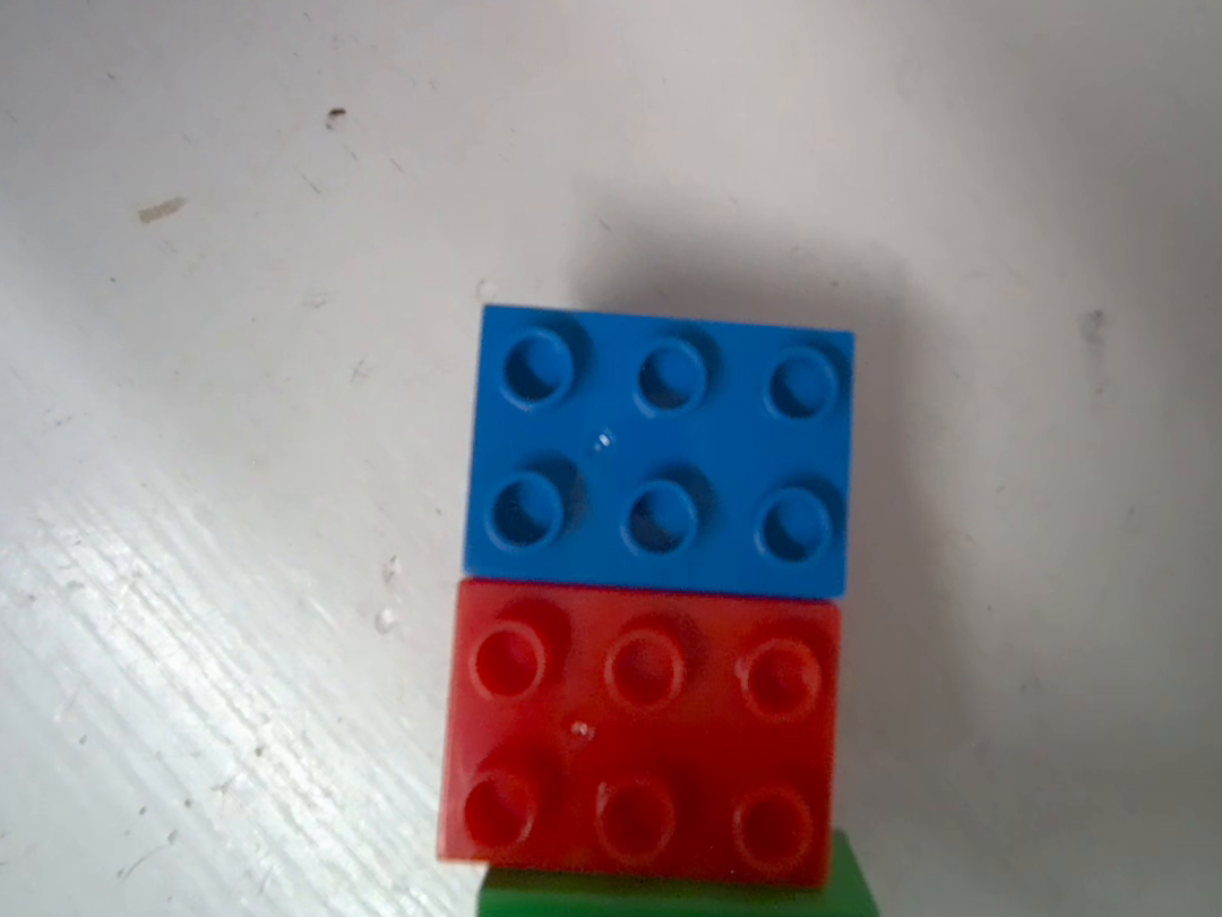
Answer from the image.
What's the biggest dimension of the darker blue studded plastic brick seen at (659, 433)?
4.2 centimetres or so.
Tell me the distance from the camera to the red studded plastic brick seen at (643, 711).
It's about 8.1 centimetres away.
